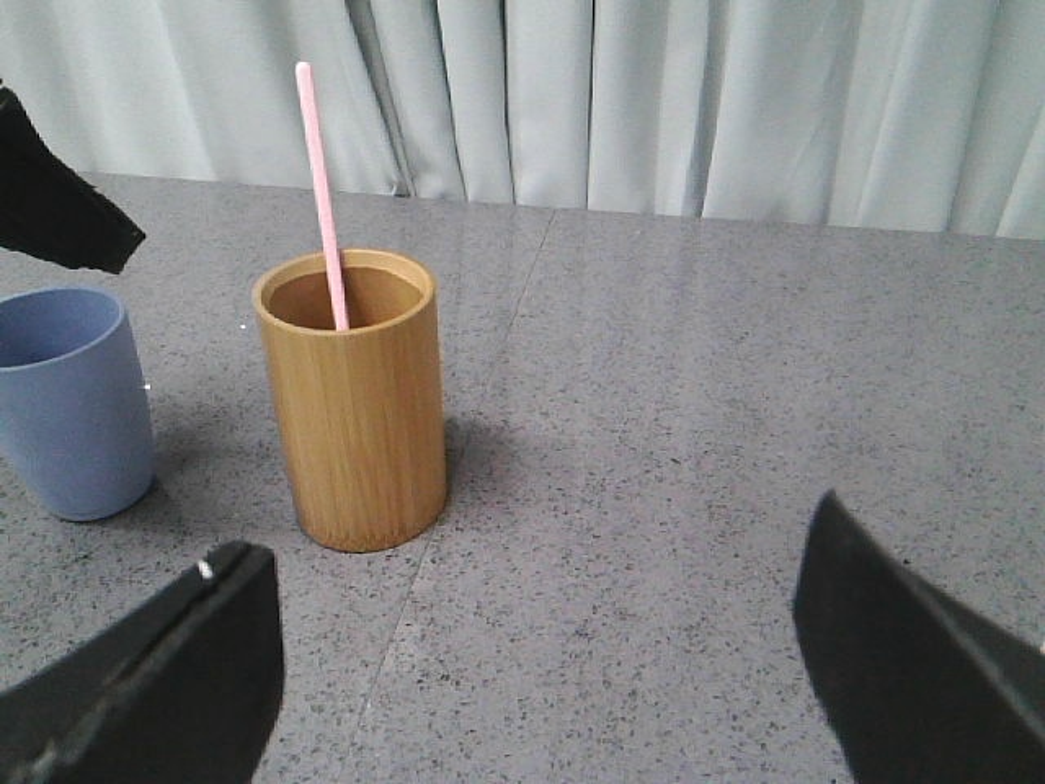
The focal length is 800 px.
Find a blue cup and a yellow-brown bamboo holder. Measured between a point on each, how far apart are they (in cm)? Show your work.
Blue cup: at (74, 404), depth ≈ 37.7 cm
Yellow-brown bamboo holder: at (356, 392), depth ≈ 34.9 cm
Gap across the image ≈ 13.7 cm
Depth gap = 37.7 − 34.9 = 2.8 cm
Distance = √(gap across the image² + depth gap²) = √(13.7² + 2.8²) = 14.0 cm
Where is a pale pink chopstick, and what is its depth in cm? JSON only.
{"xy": [306, 90], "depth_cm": 35.1}
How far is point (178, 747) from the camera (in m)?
0.09
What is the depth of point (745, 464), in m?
0.46
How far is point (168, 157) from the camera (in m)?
0.83
